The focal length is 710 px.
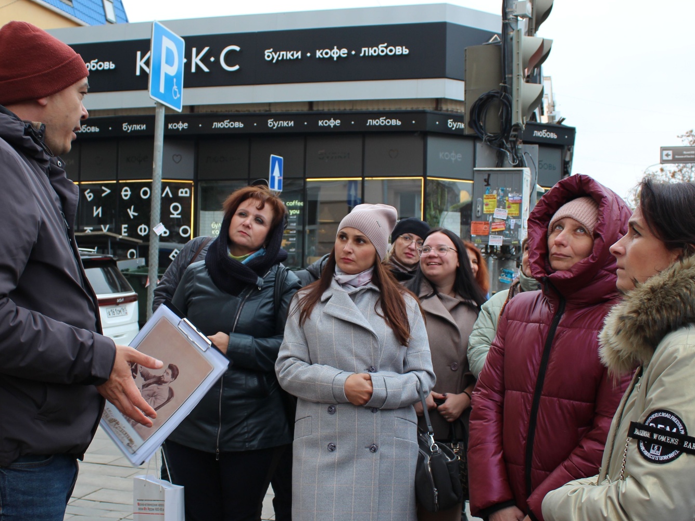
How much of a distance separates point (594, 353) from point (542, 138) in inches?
660

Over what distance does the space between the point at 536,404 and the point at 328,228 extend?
1578cm

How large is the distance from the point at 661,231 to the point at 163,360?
1604mm

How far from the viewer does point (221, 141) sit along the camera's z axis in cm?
1918

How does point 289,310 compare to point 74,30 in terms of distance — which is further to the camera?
point 74,30

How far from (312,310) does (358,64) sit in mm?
15713

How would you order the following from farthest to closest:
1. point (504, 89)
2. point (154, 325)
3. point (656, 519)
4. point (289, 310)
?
point (504, 89) → point (289, 310) → point (154, 325) → point (656, 519)

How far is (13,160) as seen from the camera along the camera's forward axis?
169cm

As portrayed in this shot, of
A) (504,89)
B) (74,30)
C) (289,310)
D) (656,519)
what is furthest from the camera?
(74,30)

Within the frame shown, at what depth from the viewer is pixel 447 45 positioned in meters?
17.5

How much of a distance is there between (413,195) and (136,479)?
49.5ft

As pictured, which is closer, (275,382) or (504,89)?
(275,382)

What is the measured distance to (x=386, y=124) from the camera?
58.3ft

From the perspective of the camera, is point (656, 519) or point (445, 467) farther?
point (445, 467)

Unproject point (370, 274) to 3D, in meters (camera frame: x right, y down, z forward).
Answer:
(0.11, 0.07, 3.41)

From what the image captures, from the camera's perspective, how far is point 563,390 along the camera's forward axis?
2690 mm

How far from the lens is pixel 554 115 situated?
1662 inches

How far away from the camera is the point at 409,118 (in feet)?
57.8

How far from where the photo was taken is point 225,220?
144 inches

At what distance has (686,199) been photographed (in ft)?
6.83

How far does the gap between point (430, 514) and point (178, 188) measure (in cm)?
1677

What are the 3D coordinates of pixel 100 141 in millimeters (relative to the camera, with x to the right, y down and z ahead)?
(-6986, -3375, 19789)

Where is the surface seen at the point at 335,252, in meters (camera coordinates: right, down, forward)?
(-0.06, -0.04, 3.47)
